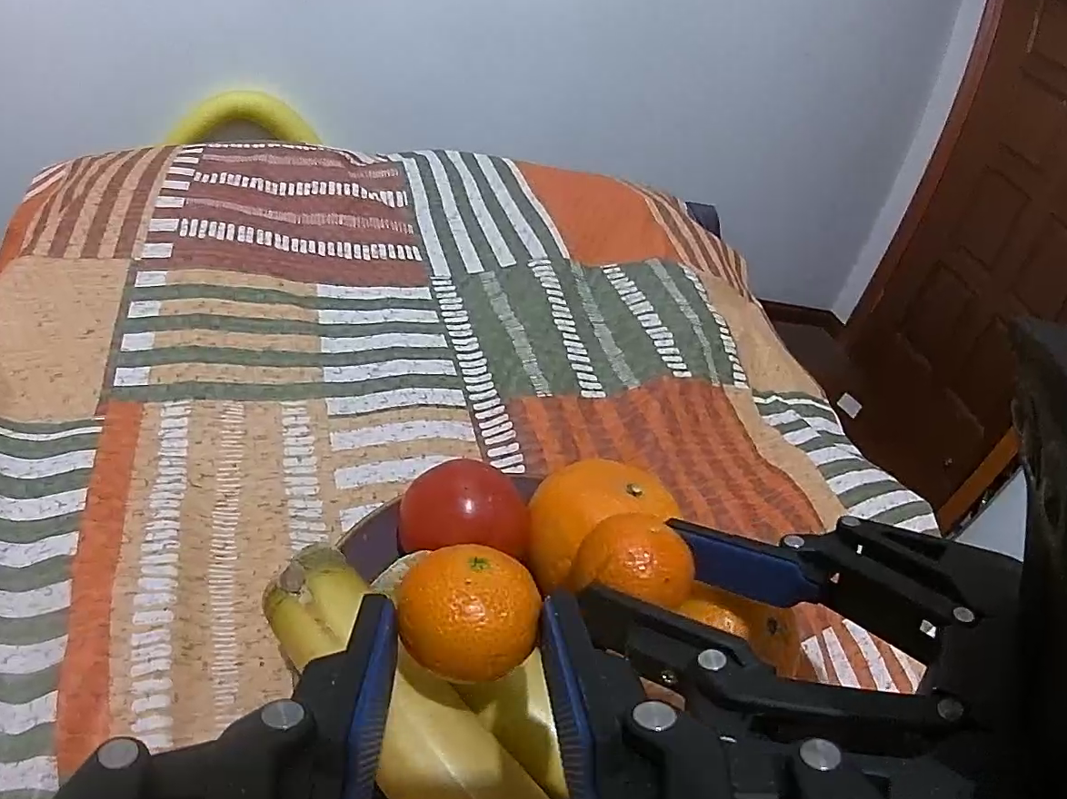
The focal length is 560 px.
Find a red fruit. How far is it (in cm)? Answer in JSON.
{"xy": [461, 508], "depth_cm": 19.8}
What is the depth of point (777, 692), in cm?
10.1
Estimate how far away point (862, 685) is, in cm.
21.5
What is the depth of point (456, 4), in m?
0.830
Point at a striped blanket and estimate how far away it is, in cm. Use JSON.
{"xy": [197, 391], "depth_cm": 26.2}
